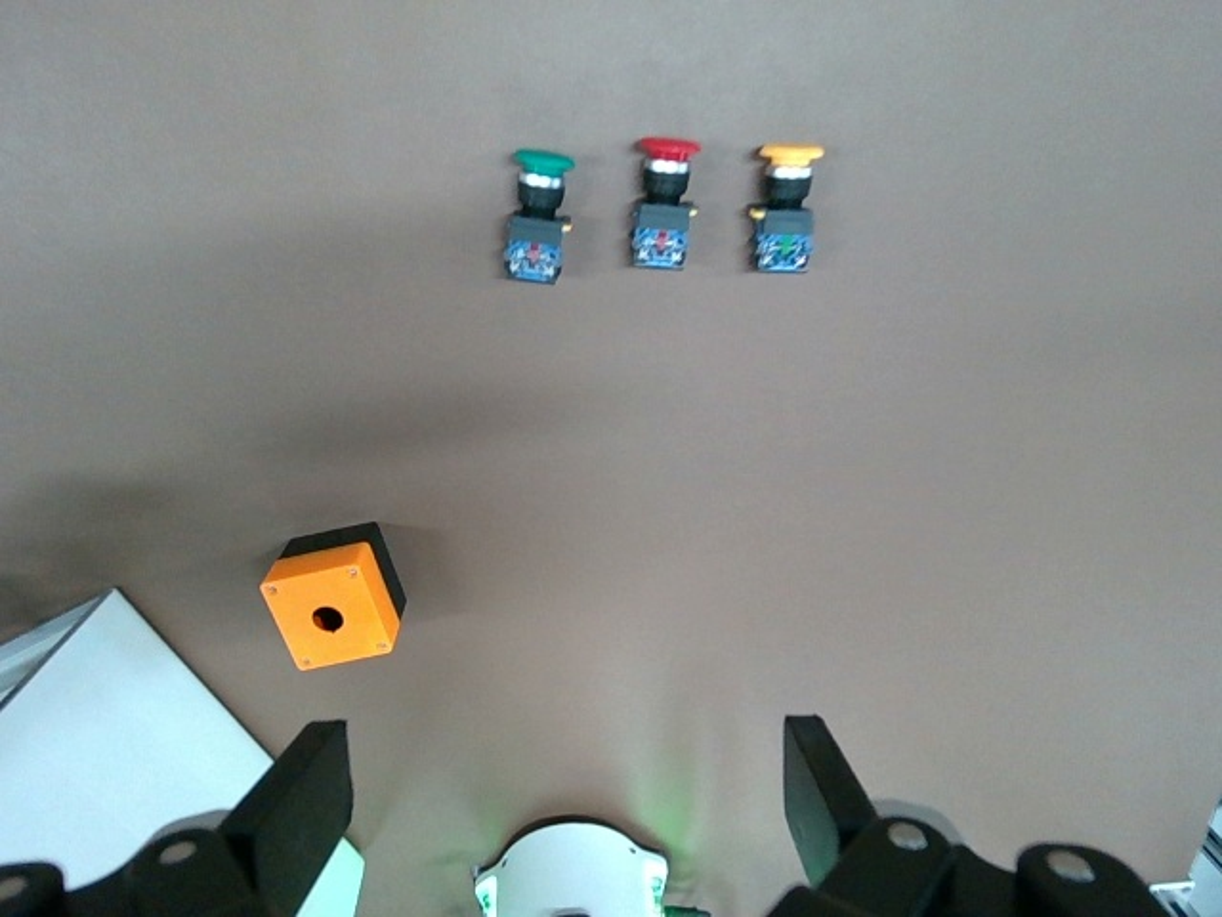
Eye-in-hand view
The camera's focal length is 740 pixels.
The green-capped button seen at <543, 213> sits 46.3 centimeters from the camera.
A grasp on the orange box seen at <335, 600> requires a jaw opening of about 9.2 centimeters.
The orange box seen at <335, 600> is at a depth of 51.6 centimeters.
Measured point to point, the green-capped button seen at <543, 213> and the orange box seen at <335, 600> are 30.0 centimeters apart.
